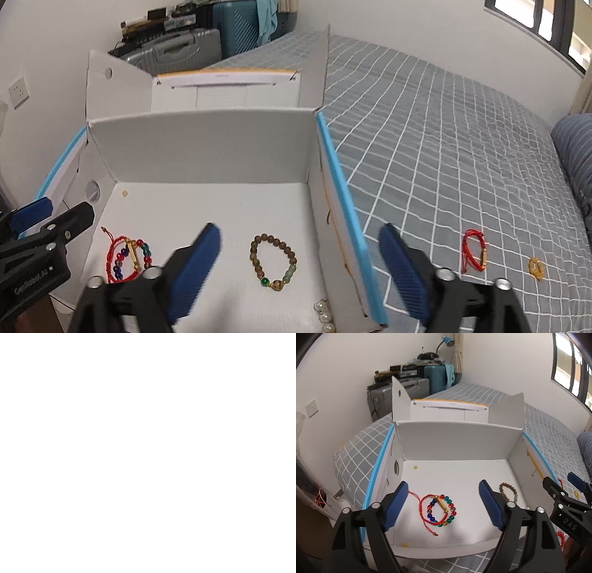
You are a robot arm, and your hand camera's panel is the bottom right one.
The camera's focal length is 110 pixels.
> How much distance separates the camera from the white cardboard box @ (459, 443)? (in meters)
That's 0.276 m.
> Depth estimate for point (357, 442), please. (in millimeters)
The depth is 339 mm.
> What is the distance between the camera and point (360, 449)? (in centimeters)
Point (360, 449) sits about 31.4 cm away.
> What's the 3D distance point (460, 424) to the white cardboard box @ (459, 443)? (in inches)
Around 2.1 in, point to point.
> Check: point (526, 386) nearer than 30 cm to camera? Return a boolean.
False
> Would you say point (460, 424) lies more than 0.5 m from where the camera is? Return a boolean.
False
